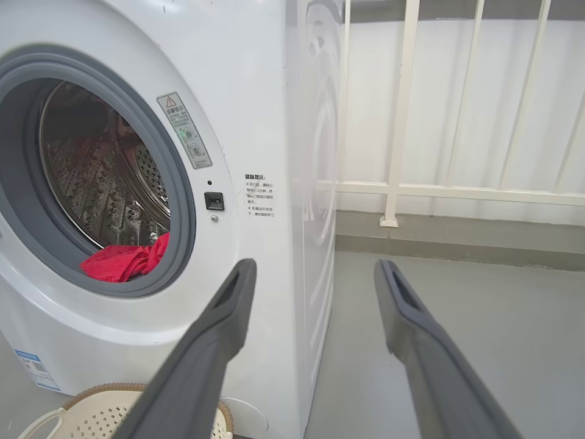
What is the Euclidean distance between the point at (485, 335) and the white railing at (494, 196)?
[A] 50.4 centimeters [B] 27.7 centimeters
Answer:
A
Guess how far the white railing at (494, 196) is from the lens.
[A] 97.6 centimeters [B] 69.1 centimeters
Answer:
A
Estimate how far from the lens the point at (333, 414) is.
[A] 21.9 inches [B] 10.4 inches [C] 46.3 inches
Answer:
A
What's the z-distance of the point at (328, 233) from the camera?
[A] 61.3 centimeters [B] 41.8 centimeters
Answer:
A
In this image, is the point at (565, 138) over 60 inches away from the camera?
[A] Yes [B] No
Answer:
B
